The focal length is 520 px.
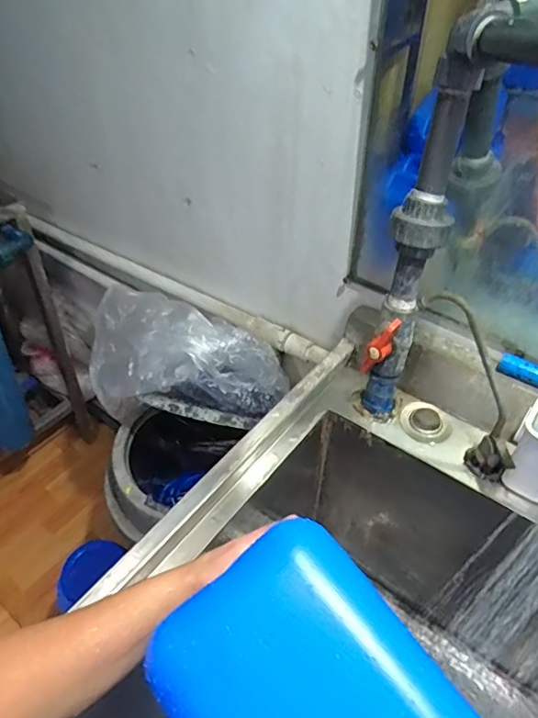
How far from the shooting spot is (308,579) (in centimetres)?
35.2

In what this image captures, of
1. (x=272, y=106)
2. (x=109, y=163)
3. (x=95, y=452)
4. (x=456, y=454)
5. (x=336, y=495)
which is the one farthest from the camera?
(x=95, y=452)

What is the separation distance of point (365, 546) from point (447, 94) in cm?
71.9

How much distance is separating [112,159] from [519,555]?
1163mm

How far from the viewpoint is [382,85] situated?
7.366ft

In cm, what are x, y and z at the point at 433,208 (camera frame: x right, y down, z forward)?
(18.6, -17.0, 58.2)

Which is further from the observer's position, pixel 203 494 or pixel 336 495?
pixel 336 495

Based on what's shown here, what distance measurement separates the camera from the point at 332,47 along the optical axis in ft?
2.18

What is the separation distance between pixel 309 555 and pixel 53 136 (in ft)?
3.85

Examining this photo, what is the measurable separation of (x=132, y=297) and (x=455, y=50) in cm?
69.1

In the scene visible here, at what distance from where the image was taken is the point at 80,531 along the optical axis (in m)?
1.64

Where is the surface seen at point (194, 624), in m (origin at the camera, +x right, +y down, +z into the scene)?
(-0.051, 0.181, 0.351)

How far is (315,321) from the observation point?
0.96 m

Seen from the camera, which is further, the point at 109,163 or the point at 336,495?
the point at 109,163

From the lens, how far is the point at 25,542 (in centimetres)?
162.0

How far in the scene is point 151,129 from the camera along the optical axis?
3.485 feet

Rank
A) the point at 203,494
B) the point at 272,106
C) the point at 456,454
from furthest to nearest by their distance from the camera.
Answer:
the point at 272,106, the point at 456,454, the point at 203,494

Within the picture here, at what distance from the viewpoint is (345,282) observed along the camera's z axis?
0.85 meters

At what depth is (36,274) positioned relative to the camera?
1.39 metres

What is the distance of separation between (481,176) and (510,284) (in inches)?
5.68

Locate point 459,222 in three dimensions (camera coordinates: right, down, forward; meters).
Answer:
(0.257, -0.184, 0.695)

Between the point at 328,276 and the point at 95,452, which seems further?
the point at 95,452

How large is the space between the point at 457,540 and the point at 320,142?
0.71 m
